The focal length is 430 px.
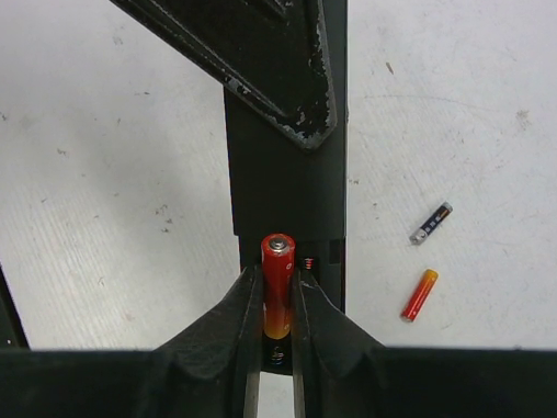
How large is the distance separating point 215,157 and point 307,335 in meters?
0.269

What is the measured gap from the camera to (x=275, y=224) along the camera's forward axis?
0.463 feet

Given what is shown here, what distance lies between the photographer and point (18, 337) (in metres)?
0.292

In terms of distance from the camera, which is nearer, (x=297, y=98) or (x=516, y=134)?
(x=297, y=98)

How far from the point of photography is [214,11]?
0.389 ft

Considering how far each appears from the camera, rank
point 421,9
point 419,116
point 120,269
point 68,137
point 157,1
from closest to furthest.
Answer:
point 157,1, point 120,269, point 68,137, point 419,116, point 421,9

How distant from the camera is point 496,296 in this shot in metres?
0.338

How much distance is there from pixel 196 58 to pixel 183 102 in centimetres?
24.4

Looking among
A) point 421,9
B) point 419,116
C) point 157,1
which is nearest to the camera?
point 157,1

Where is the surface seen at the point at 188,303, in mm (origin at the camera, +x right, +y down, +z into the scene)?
(-65, 68, 310)

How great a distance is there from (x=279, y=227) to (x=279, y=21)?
0.061 metres

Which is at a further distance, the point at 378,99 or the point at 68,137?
the point at 378,99

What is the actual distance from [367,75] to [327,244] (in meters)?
0.277

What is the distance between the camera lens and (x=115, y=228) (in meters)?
0.319

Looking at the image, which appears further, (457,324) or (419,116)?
(419,116)

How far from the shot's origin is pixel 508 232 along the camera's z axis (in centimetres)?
35.4

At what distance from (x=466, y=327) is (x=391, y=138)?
163mm

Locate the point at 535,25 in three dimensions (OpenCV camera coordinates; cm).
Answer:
(24.8, -17.6, 41.5)

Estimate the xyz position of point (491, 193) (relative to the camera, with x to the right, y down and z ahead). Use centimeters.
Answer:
(18.1, -1.3, 36.2)

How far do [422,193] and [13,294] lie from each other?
0.317 metres

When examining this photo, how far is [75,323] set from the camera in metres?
0.298

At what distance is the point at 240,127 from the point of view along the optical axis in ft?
0.442

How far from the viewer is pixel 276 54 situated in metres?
0.120
